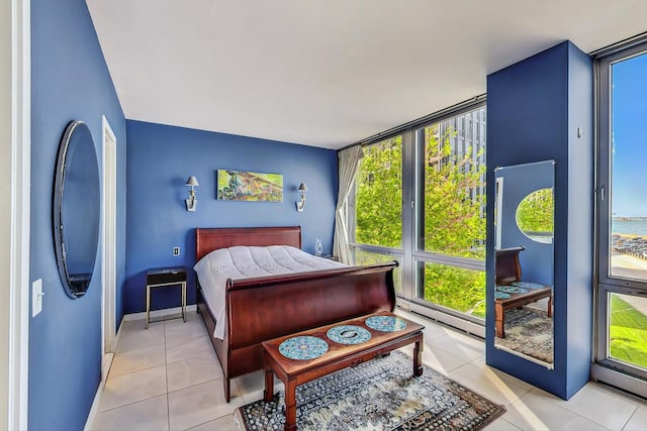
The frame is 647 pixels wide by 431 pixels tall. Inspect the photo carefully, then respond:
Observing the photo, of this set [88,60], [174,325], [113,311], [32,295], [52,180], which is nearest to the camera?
[32,295]

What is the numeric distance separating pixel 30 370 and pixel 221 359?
144 centimetres

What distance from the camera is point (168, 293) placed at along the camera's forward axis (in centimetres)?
391

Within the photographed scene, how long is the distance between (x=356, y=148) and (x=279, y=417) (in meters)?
3.99

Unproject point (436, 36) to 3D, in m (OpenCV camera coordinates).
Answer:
(0.78, -1.24, 2.05)

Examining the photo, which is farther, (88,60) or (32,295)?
(88,60)

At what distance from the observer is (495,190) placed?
8.37 feet

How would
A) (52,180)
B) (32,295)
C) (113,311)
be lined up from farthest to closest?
1. (113,311)
2. (52,180)
3. (32,295)

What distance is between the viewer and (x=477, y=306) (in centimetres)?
332

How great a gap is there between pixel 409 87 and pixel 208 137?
2.84m

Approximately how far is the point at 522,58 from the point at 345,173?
10.3 feet

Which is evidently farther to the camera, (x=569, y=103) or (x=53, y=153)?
(x=569, y=103)

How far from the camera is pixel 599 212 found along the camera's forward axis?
2.31 metres

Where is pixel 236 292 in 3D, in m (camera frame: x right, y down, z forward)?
(-0.65, 0.57, 2.18)

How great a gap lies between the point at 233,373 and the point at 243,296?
0.55 metres

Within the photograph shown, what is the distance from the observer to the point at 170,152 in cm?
398

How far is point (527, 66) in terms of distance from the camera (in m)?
2.33

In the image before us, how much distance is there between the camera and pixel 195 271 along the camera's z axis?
13.0 feet

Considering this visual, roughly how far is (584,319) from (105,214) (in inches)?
163

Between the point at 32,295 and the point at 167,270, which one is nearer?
the point at 32,295

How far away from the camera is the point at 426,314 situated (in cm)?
376

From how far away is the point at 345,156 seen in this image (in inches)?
205

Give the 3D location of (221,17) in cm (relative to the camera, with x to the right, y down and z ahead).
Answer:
(-64, -125, 186)
